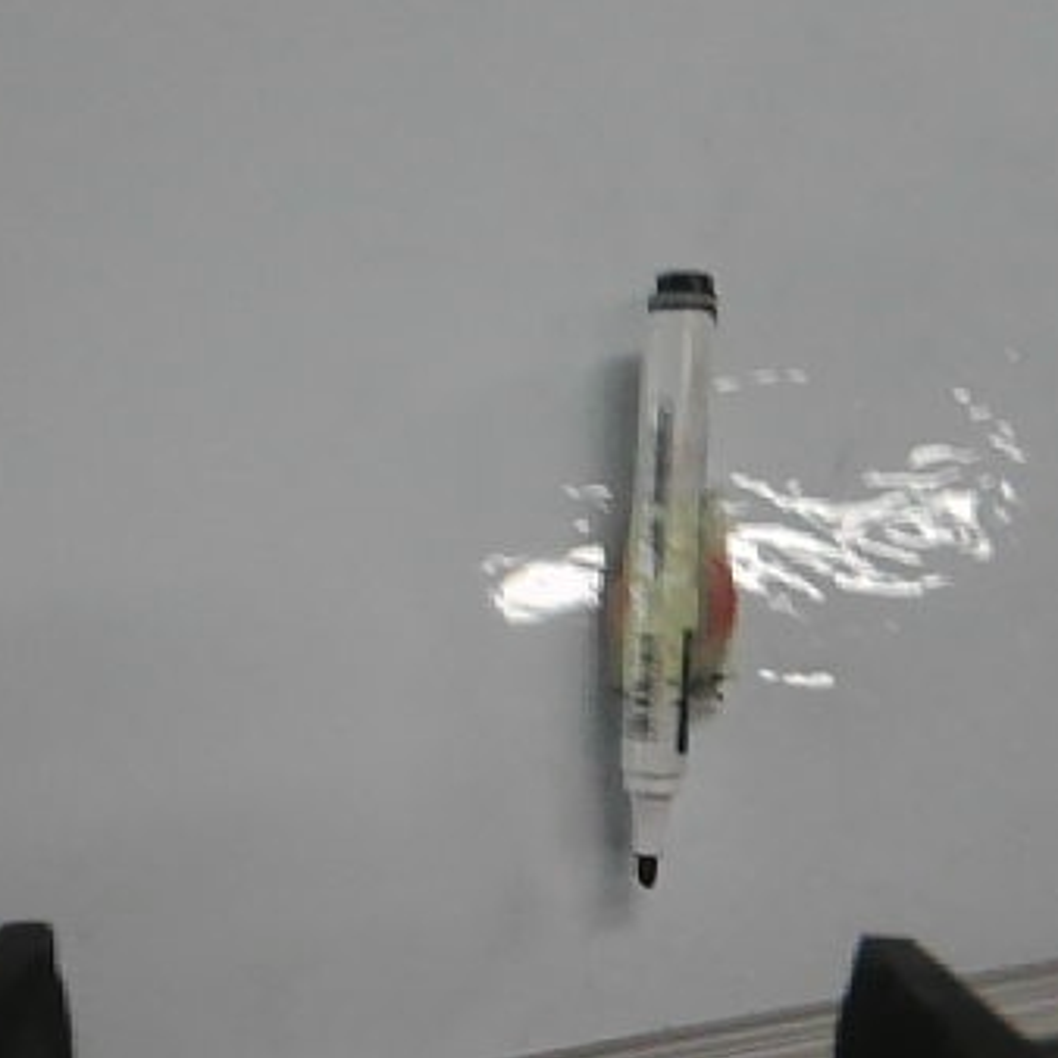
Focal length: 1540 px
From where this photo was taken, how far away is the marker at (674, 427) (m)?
0.33 meters
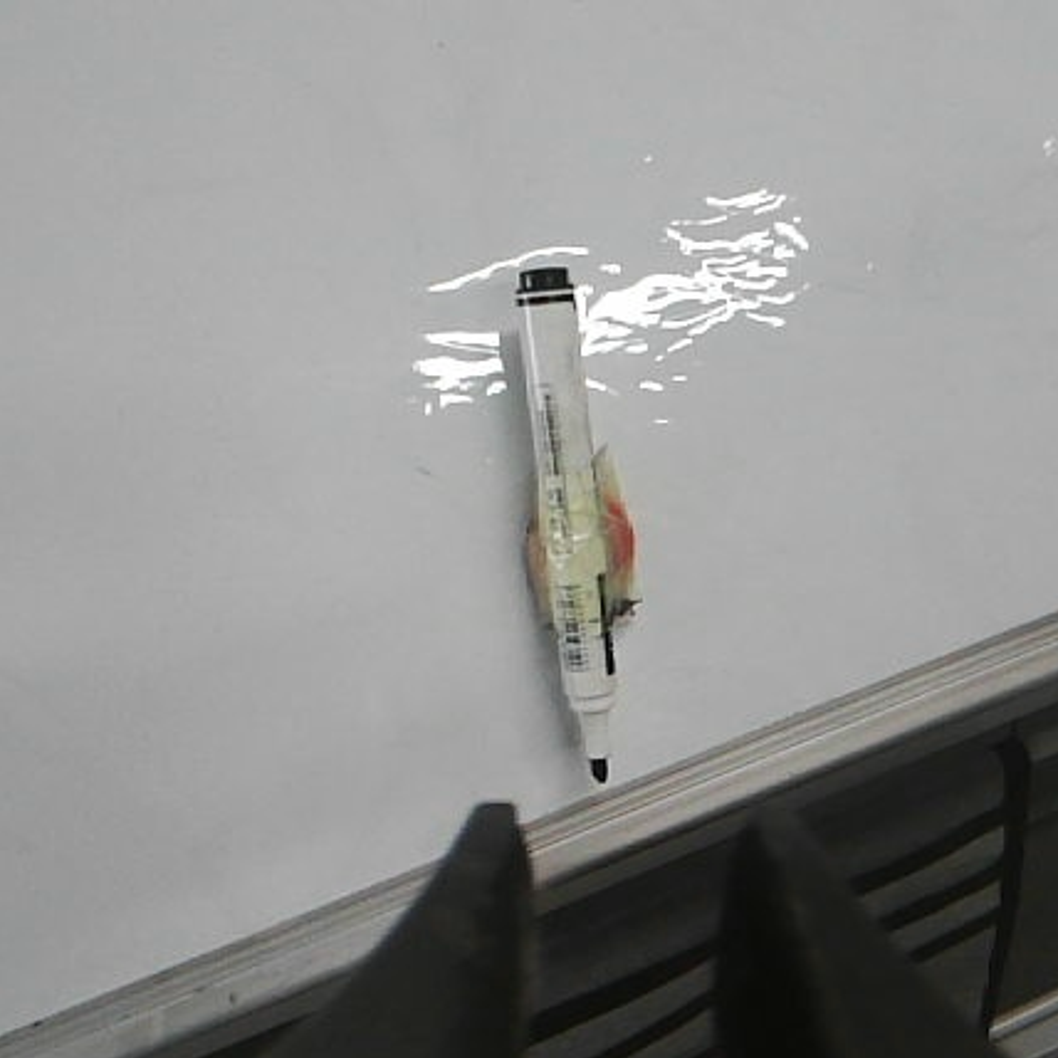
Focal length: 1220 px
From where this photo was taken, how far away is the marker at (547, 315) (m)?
0.31 meters
